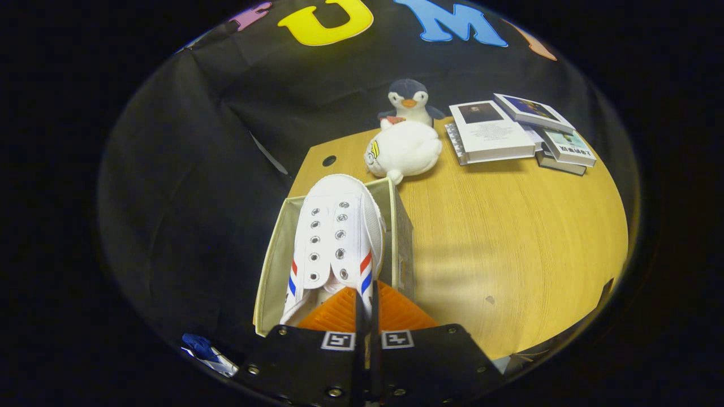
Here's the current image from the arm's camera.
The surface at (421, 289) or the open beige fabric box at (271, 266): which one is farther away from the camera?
The surface at (421, 289).
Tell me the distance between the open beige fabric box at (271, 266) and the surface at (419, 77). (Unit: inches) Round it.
They're about 30 in apart.
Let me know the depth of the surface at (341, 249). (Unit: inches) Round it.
It's 6 in away.
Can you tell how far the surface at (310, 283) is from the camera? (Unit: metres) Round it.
Its depth is about 0.13 m.
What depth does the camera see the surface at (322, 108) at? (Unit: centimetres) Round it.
Looks like 65 cm.
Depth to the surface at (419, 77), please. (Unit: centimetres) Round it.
About 47 cm.
